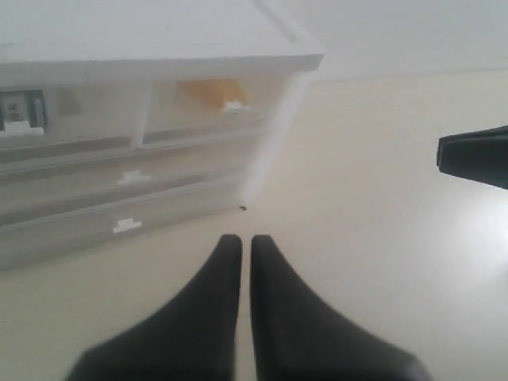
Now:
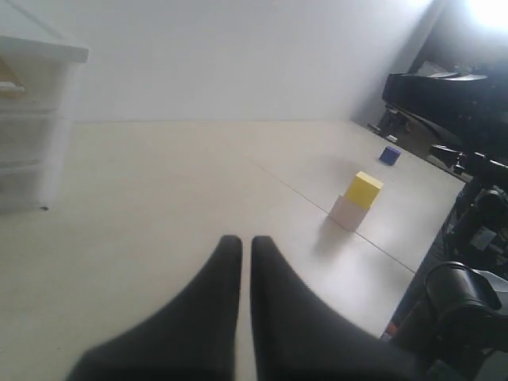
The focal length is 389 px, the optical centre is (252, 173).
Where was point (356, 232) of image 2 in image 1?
out of view
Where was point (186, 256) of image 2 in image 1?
[386, 287]
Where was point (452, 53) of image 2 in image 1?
out of view
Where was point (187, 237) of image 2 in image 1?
[386, 258]
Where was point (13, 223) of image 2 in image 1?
[217, 226]
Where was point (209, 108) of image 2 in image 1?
[410, 67]
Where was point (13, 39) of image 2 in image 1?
[246, 56]
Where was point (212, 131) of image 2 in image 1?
[408, 95]
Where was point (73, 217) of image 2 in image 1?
[269, 221]
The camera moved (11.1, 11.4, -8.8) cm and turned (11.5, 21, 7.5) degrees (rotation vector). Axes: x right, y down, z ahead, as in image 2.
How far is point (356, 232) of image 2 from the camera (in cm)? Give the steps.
Match in image 1: out of view, so can't triangulate
Depth by eye ≈ 89.6 cm
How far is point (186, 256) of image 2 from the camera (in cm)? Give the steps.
Match in image 1: (386, 287)
Lens distortion: small
With the camera's turn undone = (386, 287) rotated by (-11.5, -21, -7.5) degrees = (262, 358)
Disparity in y = 358 - 256 = 102 px
Pixels from centre = 358 - 173 = 185 px
Depth = (focal length × move down - pixels from centre × move ahead) / disparity = (389 × 11.4 - 185 × (-8.8)) / 102 = (4434.6 - (-1628)) / 102 = 6062.6 / 102 = 59.4 cm
